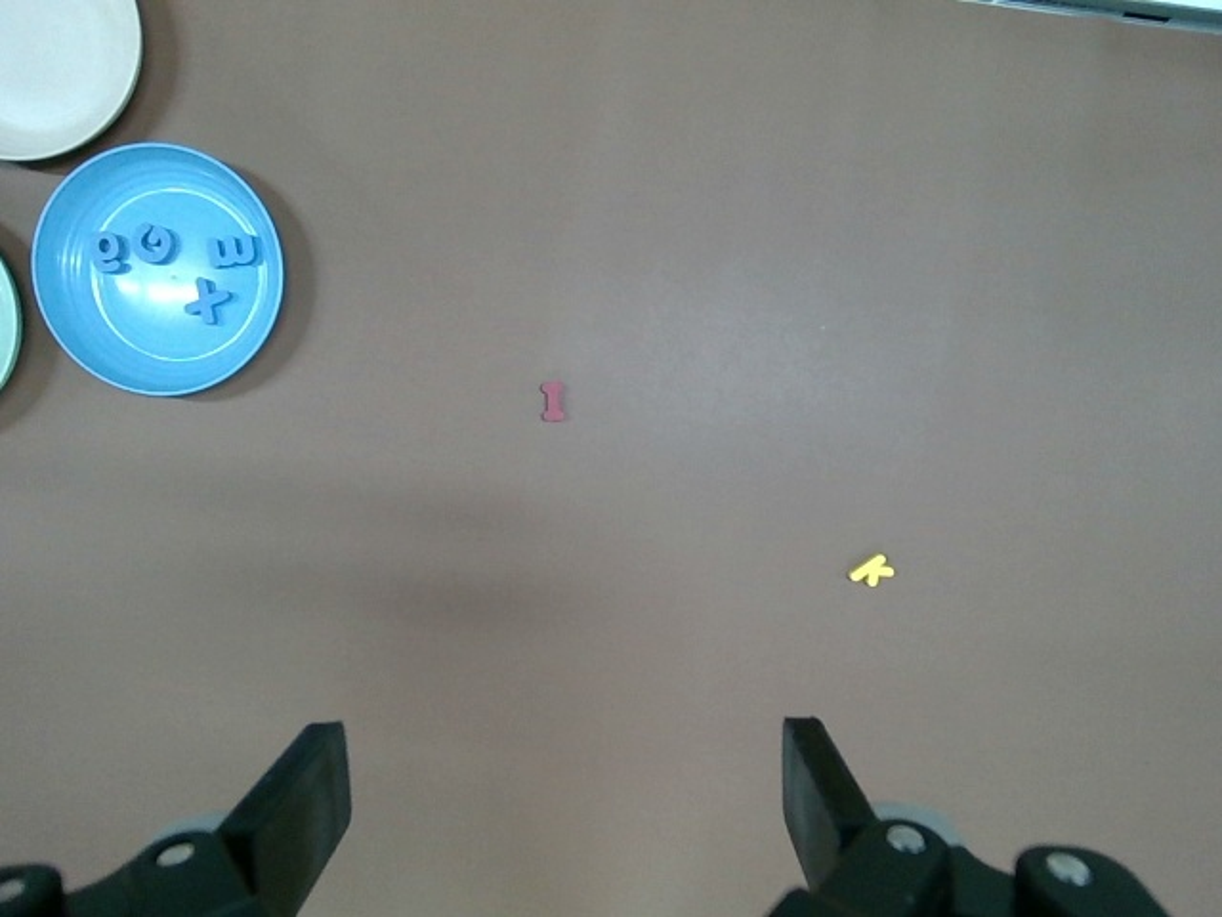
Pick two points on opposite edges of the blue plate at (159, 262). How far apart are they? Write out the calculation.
Physical size ≈ 19.7 cm
Edges: (158, 144), (158, 394)
Size in pixels = 394 − 144 = 250 px
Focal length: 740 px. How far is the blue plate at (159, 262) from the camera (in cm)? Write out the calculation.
Depth = focal length × physical size ÷ size in pixels = 740 × 19.7 ÷ 250 = 58.3 cm
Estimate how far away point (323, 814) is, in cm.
13.7
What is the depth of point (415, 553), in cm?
62.7
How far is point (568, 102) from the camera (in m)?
0.601
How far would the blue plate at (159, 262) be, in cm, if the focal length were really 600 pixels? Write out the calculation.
Depth = focal length × physical size ÷ size in pixels = 600 × 19.7 ÷ 250 = 47.3 cm
